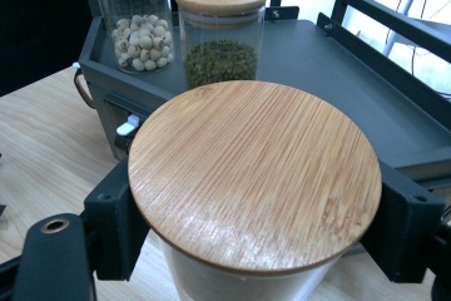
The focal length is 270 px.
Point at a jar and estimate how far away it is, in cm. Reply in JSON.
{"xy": [222, 24], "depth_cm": 17.8}
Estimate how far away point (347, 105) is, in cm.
23.8
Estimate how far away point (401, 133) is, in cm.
21.2
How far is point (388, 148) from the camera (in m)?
0.20
